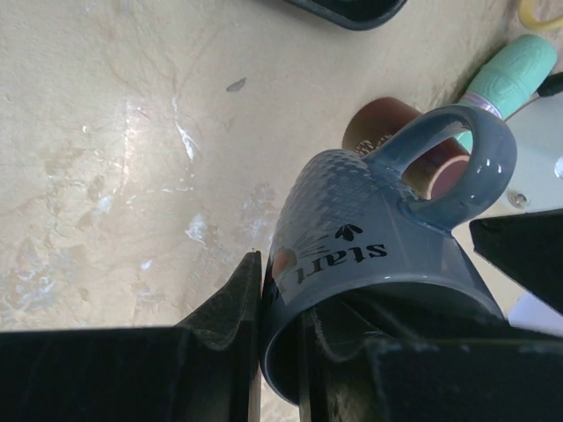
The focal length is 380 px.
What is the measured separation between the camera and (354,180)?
12.3 centimetres

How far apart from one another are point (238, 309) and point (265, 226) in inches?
9.10

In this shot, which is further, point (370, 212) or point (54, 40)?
point (54, 40)

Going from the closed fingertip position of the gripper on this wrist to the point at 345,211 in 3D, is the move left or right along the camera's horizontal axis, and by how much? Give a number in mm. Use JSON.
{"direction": "right", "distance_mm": 20}

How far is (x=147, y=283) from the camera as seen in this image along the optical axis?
0.302 metres

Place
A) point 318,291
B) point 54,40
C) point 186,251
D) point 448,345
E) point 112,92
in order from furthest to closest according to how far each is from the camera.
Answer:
1. point 186,251
2. point 112,92
3. point 54,40
4. point 318,291
5. point 448,345

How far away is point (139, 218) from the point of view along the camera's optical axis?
270mm

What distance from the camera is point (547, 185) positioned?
352 millimetres

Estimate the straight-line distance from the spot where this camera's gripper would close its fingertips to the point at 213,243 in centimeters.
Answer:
16.9

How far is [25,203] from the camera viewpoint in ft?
0.769

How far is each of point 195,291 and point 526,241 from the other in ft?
0.834

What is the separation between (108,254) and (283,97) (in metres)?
0.169

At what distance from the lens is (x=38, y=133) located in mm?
218

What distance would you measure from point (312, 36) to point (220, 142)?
0.308 feet

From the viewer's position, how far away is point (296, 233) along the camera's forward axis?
0.115 metres

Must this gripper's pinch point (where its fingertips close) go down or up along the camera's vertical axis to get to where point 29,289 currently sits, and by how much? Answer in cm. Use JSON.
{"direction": "down", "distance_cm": 2.7}

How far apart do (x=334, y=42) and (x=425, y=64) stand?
8.7cm

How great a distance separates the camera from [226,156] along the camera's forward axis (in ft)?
0.896

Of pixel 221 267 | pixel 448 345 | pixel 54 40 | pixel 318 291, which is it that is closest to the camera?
pixel 448 345

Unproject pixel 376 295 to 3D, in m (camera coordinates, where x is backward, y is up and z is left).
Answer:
(-0.097, -0.022, -0.024)

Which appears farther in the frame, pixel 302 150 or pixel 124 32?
pixel 302 150

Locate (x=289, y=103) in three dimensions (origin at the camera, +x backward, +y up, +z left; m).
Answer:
(-0.272, 0.076, -0.006)

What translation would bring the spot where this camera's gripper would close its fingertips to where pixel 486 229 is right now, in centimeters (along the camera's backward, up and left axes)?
(-0.7, 2.1, -8.5)

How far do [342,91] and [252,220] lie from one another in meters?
0.121

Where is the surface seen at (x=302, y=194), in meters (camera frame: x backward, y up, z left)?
(-0.135, 0.006, -0.007)

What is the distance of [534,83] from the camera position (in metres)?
0.298

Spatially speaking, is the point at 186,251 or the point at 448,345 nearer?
the point at 448,345
